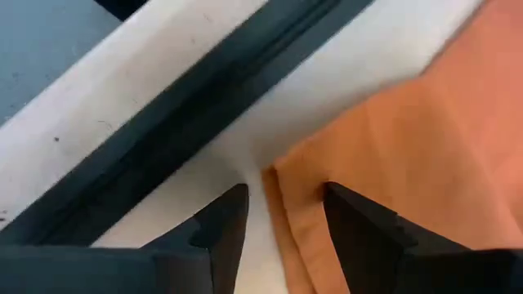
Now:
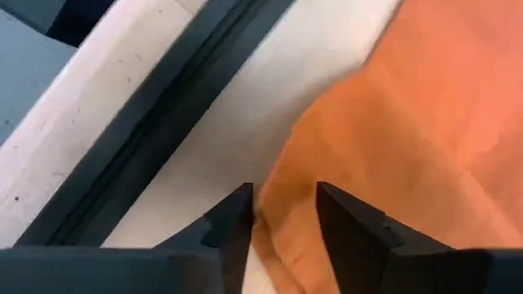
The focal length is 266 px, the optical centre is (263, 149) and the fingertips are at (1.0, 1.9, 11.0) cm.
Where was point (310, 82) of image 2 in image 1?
[359, 87]
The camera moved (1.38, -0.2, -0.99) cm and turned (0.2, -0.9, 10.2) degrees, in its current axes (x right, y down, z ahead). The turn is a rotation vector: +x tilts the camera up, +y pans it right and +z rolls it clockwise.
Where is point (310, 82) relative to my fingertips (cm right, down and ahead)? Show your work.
In image 1: (359, 87)
Lens distortion: small
With the camera's turn undone = (359, 87) rotated by (-0.2, 0.9, -10.2) degrees = (351, 71)
Parallax in x = 351 - 310 = 41 px
Pixels from centre = 351 - 263 = 88 px
Depth = (focal length * move right - pixels from centre * move ahead) / parallax = (266 * 1.38 - 88 * (-0.99)) / 41 = (367.08 - (-87.12)) / 41 = 454.2 / 41 = 11.1 cm
Right of the camera = (x - centre x) * depth / focal length = (310 - 263) * 11.1 / 266 = 2.0 cm
Down from the camera = (y - centre y) * depth / focal length = (82 - 149) * 11.1 / 266 = -2.8 cm
From the fingertips = (right, down, depth) - fingertips = (2.0, -2.8, 11.1) - (1.0, 1.9, 11.0) = (1.0, -4.7, 0.1) cm
Between the fingers? no
